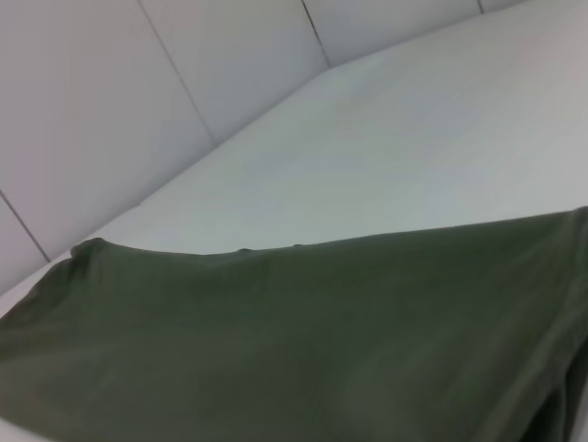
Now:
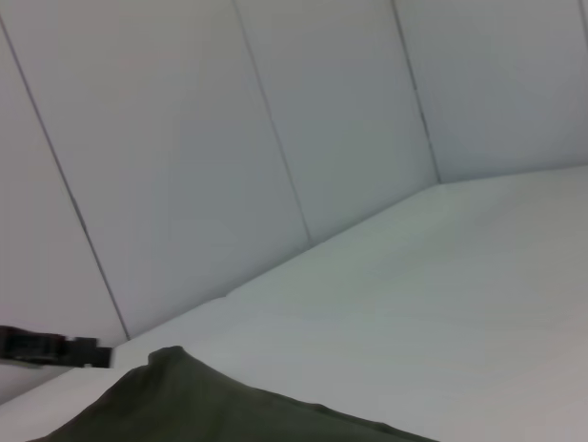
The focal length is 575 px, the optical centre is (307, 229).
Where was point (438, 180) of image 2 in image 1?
[328, 65]
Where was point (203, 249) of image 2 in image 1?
[106, 162]
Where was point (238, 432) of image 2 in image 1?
[173, 289]
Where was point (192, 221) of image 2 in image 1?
[87, 134]
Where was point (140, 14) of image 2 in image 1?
out of view
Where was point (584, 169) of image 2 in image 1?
[456, 27]
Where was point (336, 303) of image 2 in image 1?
[247, 180]
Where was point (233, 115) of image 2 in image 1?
[107, 19]
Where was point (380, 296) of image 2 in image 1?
[286, 165]
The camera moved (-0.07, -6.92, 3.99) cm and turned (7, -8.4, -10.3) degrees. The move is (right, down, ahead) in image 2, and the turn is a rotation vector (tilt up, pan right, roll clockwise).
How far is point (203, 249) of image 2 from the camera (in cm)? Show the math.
Same point in image 1: (106, 162)
Lens distortion: small
With the camera's turn undone = (106, 162) rotated by (-7, 8.4, 10.3) degrees = (206, 208)
Disparity in y = 208 - 249 = -41 px
Pixels from centre = 208 - 229 = -21 px
Depth = (focal length × move down - pixels from centre × move ahead) / disparity = (575 × (-6.92) - (-21) × 3.99) / (-41) = (-3979 - (-83.79)) / (-41) = -3895.21 / (-41) = 95.0 cm
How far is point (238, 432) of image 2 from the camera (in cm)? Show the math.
Same point in image 1: (173, 289)
Lens distortion: small
With the camera's turn undone = (173, 289) rotated by (-7, 8.4, 10.3) degrees = (243, 341)
Disparity in y = 341 - 432 = -91 px
Pixels from centre = 341 - 229 = 112 px
Depth = (focal length × move down - pixels from centre × move ahead) / disparity = (575 × (-6.92) - 112 × 3.99) / (-91) = (-3979 - 446.88) / (-91) = -4425.88 / (-91) = 48.6 cm
